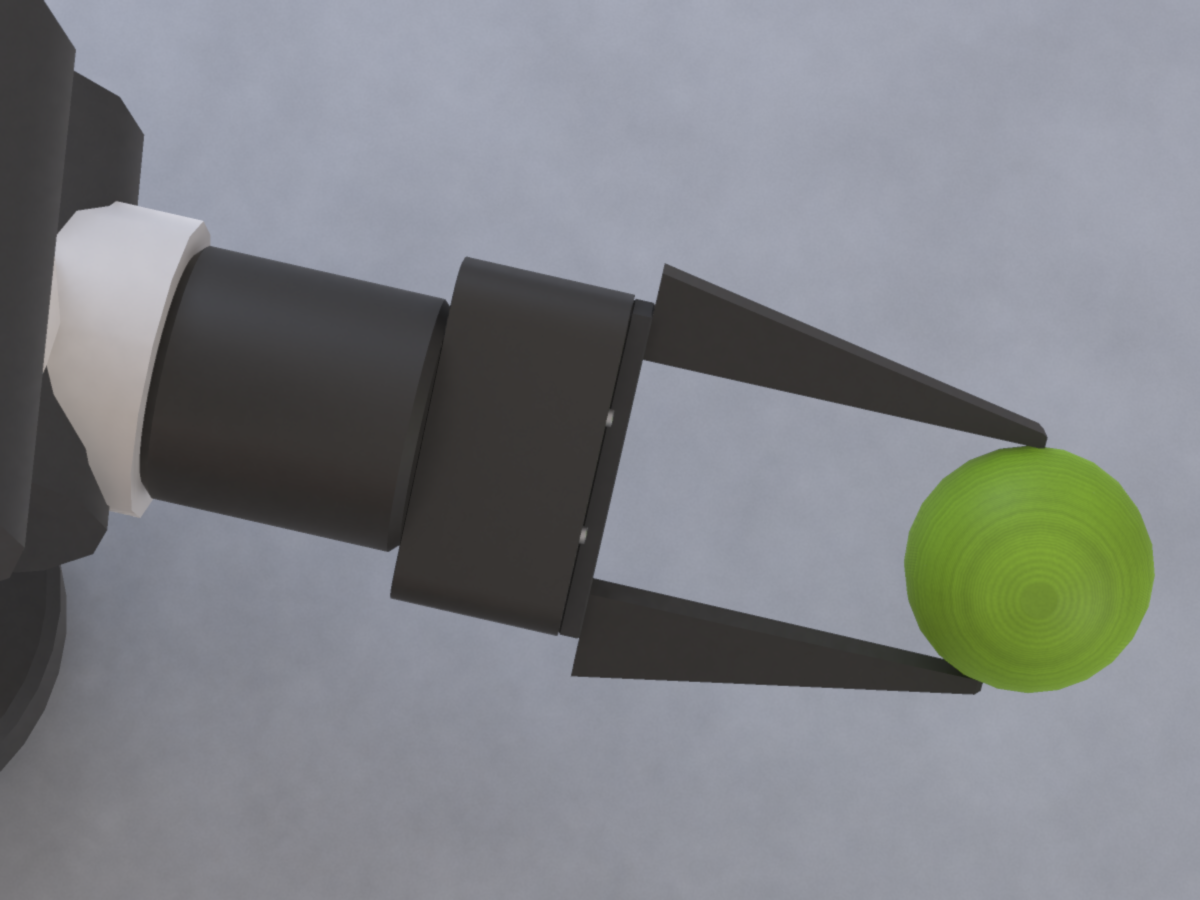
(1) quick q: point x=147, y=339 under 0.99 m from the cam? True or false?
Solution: true
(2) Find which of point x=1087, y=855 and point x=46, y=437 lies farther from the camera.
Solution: point x=1087, y=855
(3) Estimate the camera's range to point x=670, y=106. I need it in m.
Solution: 1.002 m
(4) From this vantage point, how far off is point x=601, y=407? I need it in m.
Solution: 0.787 m
